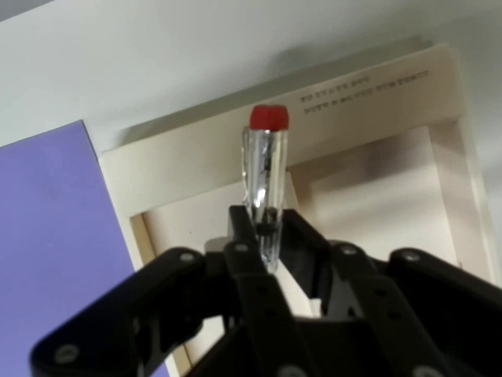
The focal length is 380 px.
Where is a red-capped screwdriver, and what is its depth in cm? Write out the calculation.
Location: (267, 172)
Edges: (244, 187), (284, 189)
Apparent span = √((284 − 244)² + (189 − 187)²) = 40 px
Real span ≈ 1.6 cm
Distance = focal length × real span ÷ apparent span = 380 × 1.6 ÷ 40 = 15.2 cm
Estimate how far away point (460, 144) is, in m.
0.200
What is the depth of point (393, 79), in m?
0.185
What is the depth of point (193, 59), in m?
0.214
